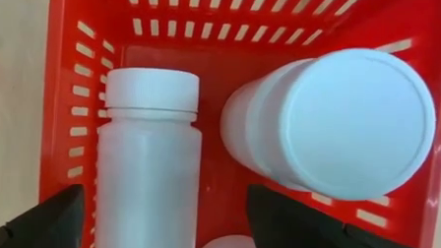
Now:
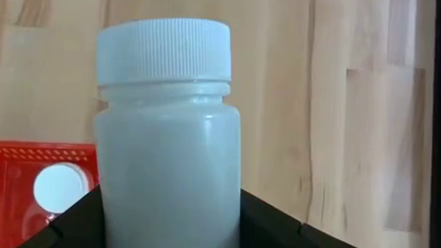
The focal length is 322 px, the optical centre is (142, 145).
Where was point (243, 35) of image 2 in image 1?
out of view
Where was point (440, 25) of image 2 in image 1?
out of view
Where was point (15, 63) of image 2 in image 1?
out of view
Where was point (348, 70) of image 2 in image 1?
out of view
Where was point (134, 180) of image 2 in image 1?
moved
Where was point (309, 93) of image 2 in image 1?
out of view
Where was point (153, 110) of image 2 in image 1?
moved
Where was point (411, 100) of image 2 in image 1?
out of view
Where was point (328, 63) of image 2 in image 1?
out of view
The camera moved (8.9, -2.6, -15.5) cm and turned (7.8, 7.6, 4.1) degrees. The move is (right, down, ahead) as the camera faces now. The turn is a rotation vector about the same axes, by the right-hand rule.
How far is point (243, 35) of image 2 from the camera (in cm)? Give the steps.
Match in image 1: out of view, so can't triangulate
Depth ≈ 32.8 cm
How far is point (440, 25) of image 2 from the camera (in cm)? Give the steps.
Match in image 1: out of view, so can't triangulate
Depth ≈ 34.0 cm
